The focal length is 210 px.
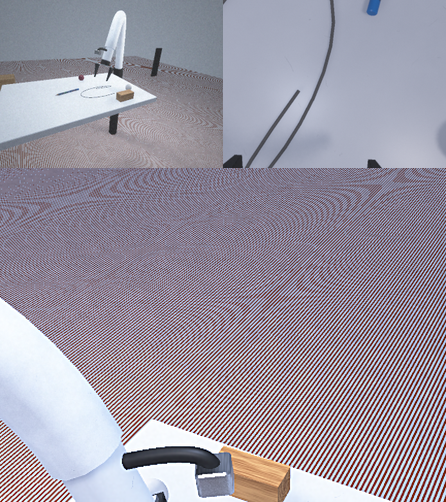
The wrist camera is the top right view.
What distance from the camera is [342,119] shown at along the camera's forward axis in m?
0.20

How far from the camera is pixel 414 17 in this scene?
222mm

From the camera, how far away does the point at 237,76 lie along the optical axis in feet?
0.64

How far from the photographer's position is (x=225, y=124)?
187 mm

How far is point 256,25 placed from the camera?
20.1 cm

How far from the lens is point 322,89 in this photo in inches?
7.94

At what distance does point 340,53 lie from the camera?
208 millimetres
